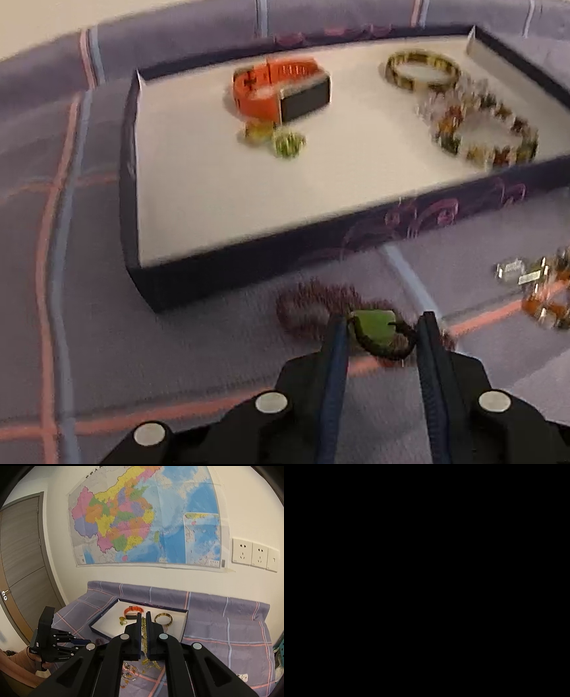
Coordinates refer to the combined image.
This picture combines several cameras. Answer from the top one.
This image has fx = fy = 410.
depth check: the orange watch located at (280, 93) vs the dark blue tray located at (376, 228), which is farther The orange watch.
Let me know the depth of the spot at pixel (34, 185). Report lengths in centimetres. 23.0 cm.
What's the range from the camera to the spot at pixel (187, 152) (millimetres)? 242 mm.
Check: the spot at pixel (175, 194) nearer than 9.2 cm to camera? No.
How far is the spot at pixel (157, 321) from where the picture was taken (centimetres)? 16.9 cm.
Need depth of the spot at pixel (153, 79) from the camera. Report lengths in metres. 0.276 m.
